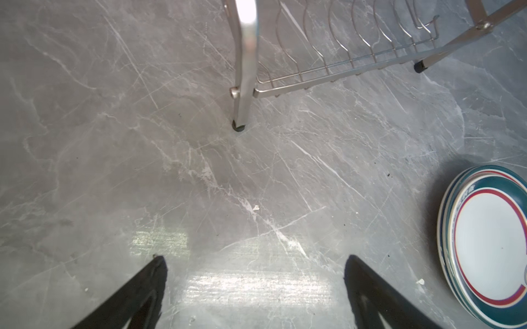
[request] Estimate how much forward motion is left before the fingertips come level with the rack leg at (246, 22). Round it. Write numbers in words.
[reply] six centimetres
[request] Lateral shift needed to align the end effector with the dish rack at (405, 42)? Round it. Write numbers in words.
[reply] right twenty-five centimetres
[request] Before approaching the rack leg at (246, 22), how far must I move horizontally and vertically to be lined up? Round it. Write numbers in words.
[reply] left zero centimetres, up eleven centimetres
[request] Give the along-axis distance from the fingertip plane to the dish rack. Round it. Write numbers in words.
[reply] twenty-eight centimetres
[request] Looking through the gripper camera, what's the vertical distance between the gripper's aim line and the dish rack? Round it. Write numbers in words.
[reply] up eleven centimetres
